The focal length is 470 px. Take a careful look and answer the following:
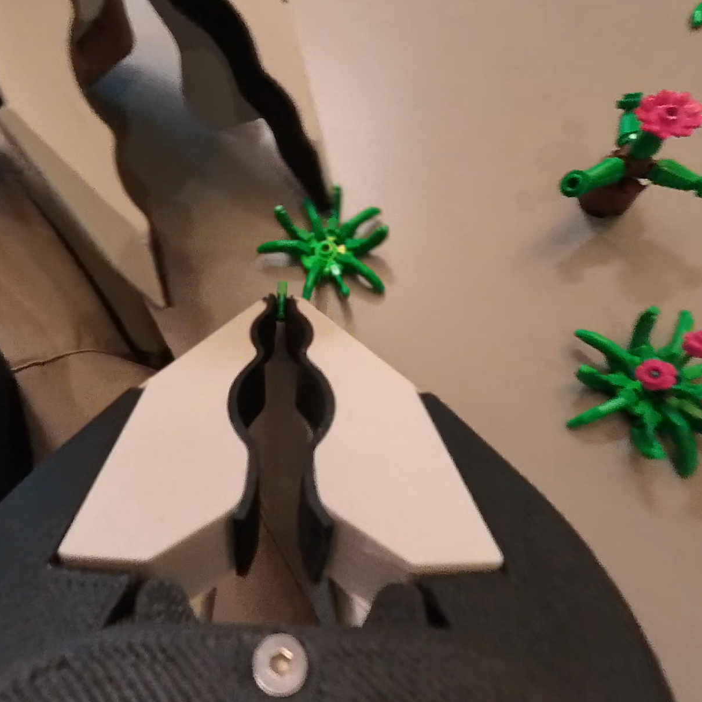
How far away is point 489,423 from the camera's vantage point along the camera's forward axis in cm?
14.7

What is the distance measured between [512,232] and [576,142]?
4.3cm

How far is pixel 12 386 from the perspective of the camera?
6.25 inches

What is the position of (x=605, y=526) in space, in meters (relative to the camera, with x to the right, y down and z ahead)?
(0.066, 0.047, 0.138)

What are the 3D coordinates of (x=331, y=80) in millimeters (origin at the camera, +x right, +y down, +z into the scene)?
(-10, -111, 191)

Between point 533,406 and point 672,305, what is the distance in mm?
53

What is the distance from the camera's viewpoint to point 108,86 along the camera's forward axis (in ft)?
0.65

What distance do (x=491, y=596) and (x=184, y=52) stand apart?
0.615 feet

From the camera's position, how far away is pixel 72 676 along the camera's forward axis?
45 millimetres

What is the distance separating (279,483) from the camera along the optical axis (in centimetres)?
14.2

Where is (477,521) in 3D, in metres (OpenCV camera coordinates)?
(0.018, 0.025, 0.073)

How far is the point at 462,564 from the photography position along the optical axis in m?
0.07

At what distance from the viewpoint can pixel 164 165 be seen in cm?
18.2

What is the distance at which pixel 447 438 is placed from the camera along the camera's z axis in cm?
8.7

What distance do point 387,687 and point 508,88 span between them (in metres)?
0.20

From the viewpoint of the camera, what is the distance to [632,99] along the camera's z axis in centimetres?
15.2
